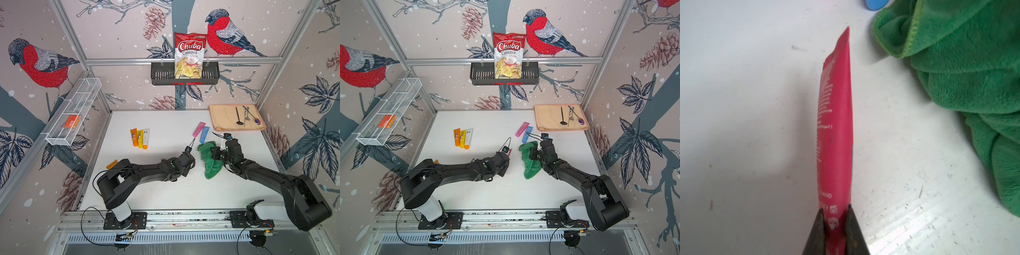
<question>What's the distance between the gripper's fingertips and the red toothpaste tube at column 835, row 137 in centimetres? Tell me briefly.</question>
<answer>I'd put it at 5.0 cm.</answer>
